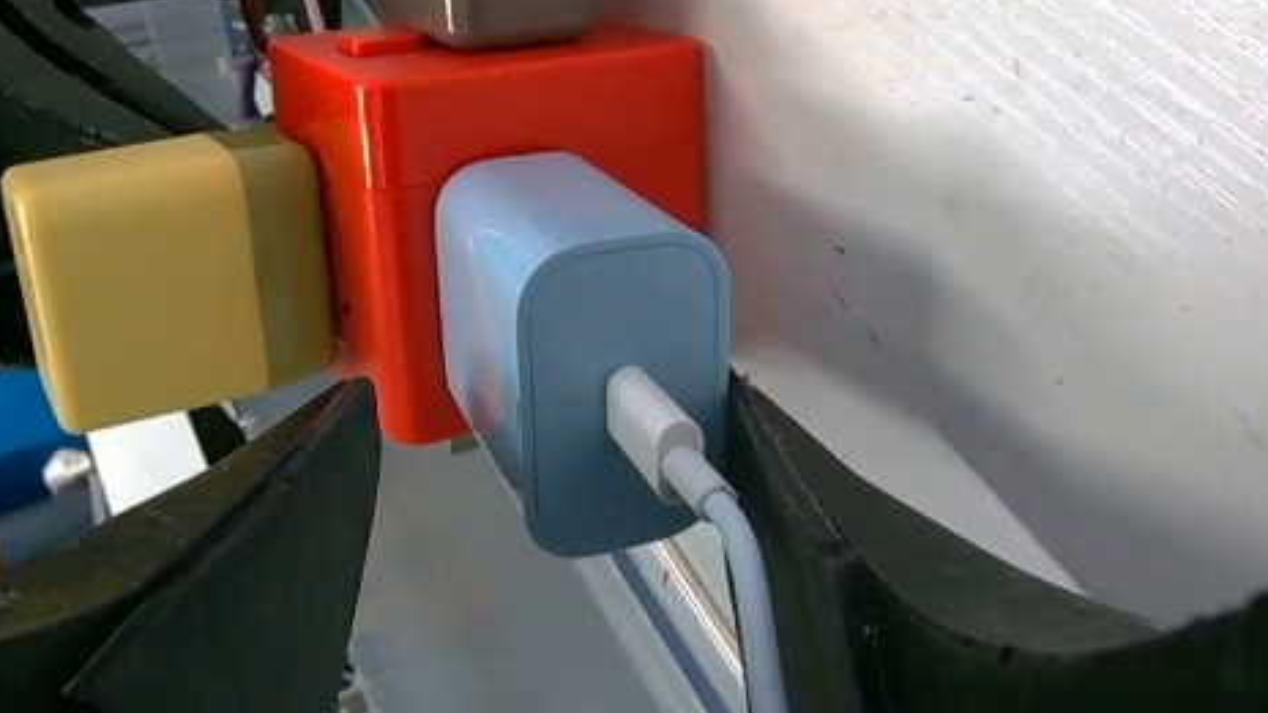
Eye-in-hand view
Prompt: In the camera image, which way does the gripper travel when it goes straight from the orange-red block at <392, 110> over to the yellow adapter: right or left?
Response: Left.

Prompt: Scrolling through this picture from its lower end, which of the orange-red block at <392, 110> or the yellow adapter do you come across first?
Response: The yellow adapter.

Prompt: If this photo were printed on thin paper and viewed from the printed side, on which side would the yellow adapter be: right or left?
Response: Left.

